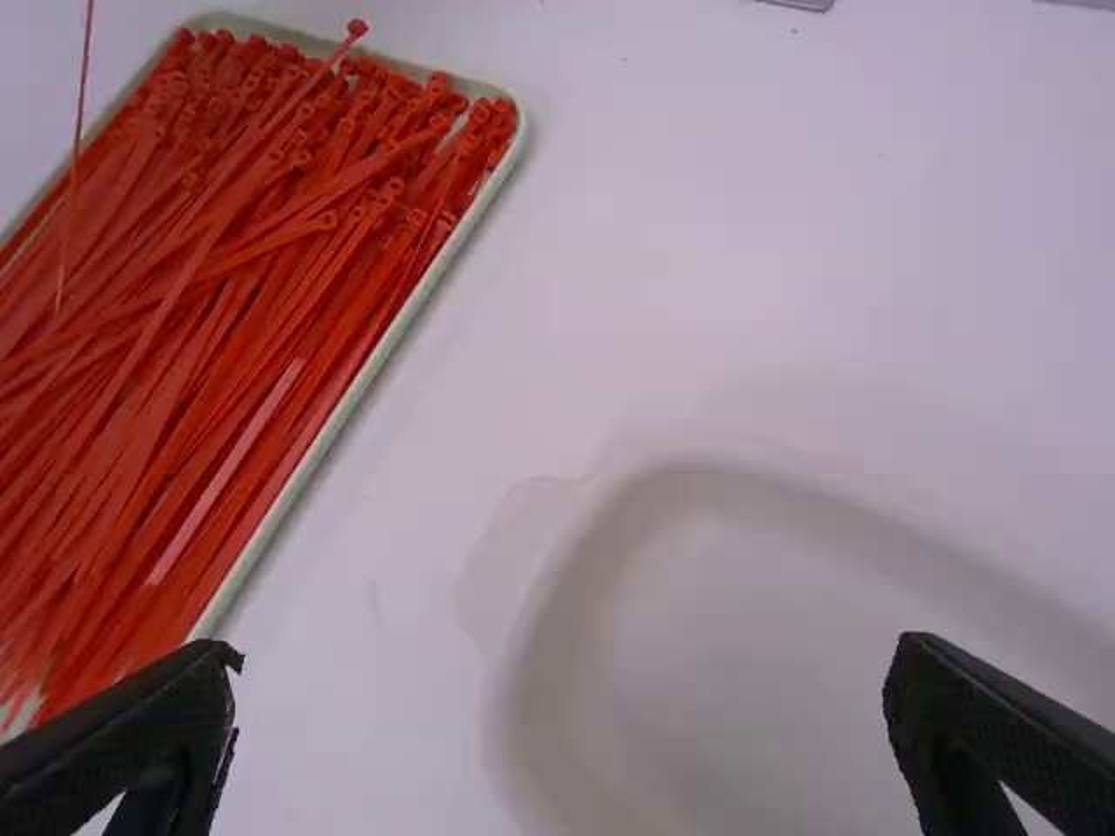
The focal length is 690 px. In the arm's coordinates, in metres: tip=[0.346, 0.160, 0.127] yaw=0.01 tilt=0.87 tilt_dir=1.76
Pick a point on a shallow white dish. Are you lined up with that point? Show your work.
Shallow white dish: pixel (521, 539)
Where the gripper would land if lowered straight down: (660, 696)
Gap right in the image ≈ -0.042 m
Gap up in the image ≈ 0.049 m
Image right, in the arm's axes = (cos(yaw), sin(yaw)) = (cos(0.01), sin(0.01)) = (1.000, 0.010)
Image up, in the arm's axes = (-sin(yaw), cos(yaw)) = (-0.010, 1.000)
Move = gap right · image right + gap up · image up = -0.042 · (1.000, 0.010) + 0.049 · (-0.010, 1.000) = (-0.042, 0.049) m
Target = tip + move = (0.346, 0.160) + (-0.042, 0.049) = (0.304, 0.209) m
Length of the move = √((-0.042)² + 0.049²) = 0.065 m
Lined up (within 0.02 m)? 0.065 ≥ 0.02, so no
